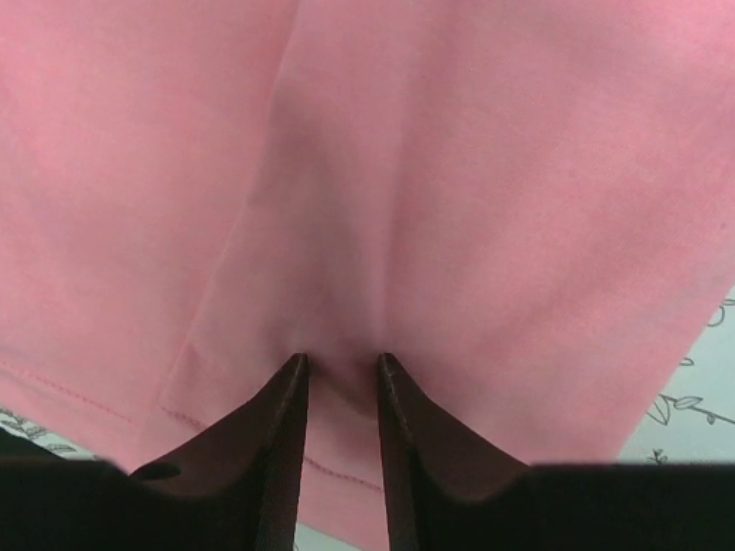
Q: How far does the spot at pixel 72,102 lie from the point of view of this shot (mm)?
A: That's 139 mm.
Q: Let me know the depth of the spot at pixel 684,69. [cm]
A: Around 11.6 cm.
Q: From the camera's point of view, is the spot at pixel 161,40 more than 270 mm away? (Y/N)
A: N
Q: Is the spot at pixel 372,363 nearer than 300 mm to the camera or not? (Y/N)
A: Y
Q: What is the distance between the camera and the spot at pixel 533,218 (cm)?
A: 13.0 cm or so.
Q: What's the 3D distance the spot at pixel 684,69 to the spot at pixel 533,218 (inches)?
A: Looks like 1.6 in.
